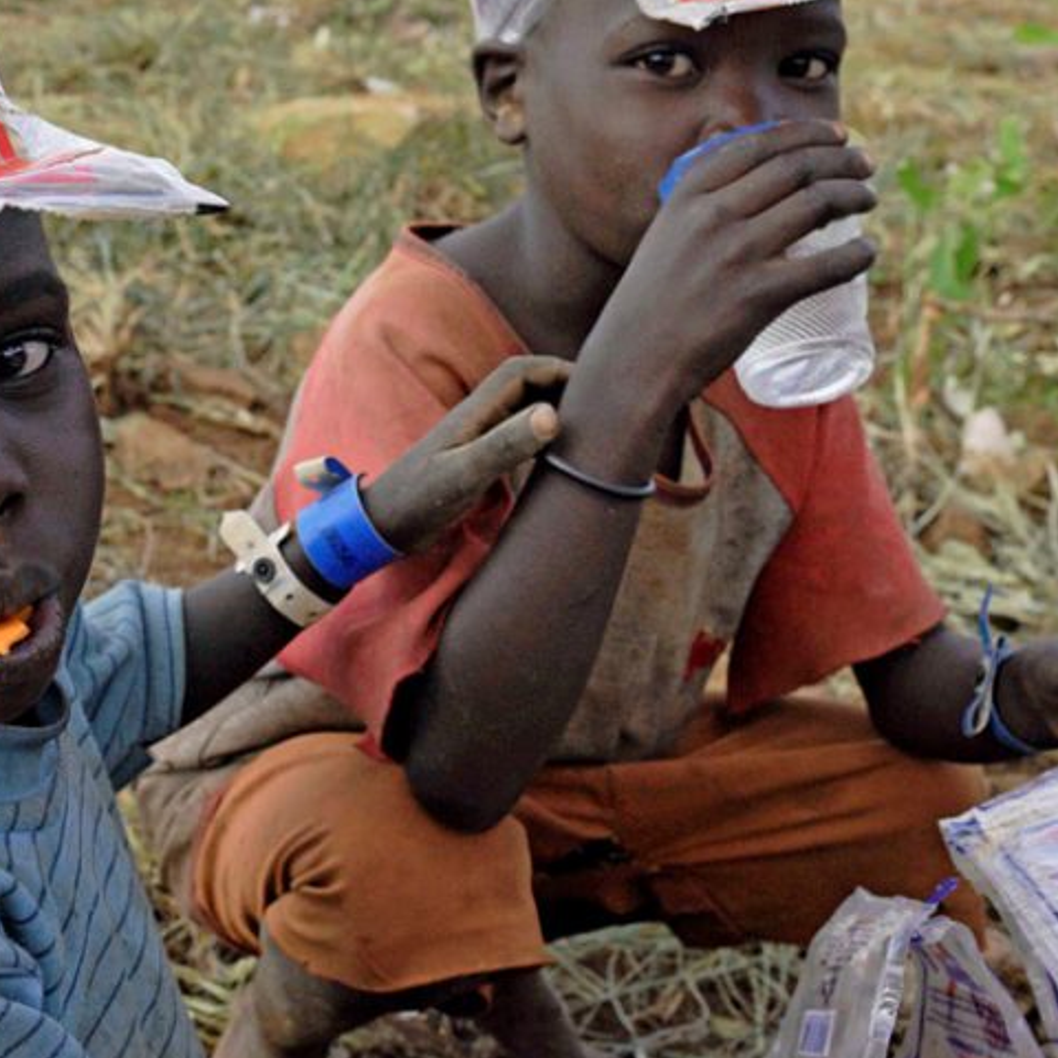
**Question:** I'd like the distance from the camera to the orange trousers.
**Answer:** 37.9 inches

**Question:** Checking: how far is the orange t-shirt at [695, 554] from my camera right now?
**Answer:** 36.9 inches

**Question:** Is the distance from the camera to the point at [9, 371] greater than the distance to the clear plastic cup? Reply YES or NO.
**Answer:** NO

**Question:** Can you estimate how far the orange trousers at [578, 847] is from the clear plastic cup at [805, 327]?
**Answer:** 9.6 inches

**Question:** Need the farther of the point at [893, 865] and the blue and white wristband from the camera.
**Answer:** the point at [893, 865]

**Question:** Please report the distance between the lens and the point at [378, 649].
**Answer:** 33.5 inches

